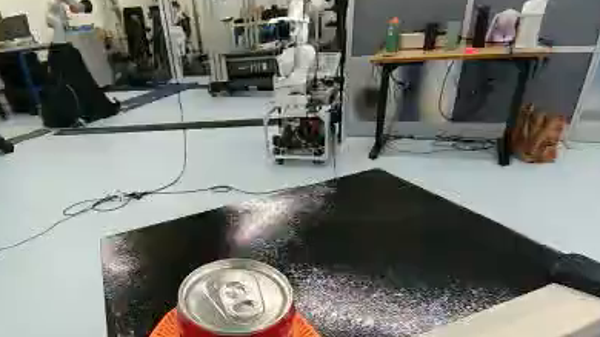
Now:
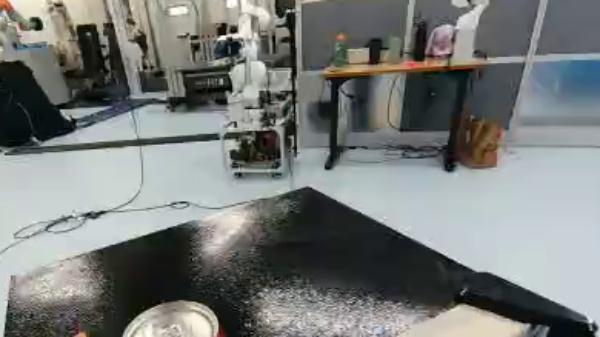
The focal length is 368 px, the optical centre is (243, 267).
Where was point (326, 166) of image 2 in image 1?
[371, 156]
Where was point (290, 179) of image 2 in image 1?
[333, 167]
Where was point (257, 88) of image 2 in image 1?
[305, 73]
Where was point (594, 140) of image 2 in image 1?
out of view
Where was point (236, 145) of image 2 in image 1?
[279, 131]
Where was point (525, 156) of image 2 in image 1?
[587, 152]
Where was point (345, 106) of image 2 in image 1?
[394, 94]
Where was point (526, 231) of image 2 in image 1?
[585, 231]
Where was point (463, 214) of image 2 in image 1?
[517, 210]
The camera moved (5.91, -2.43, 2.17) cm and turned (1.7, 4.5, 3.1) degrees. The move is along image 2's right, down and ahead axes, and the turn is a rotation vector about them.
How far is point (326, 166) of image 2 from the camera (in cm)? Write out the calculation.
Same point in image 1: (371, 156)
Lens distortion: small
With the camera's turn undone = (371, 156) rotated by (-1.7, -4.5, -3.1) degrees = (333, 164)
Disparity in x = 333 − 326 = 7 px, too small to triangulate
Estimated depth ≈ 309.2 cm
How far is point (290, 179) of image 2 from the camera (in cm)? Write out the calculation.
Same point in image 1: (333, 167)
Lens distortion: small
With the camera's turn undone = (333, 167) rotated by (-1.7, -4.5, -3.1) degrees = (297, 176)
Disparity in x = 297 − 290 = 7 px, too small to triangulate
Estimated depth ≈ 292.7 cm
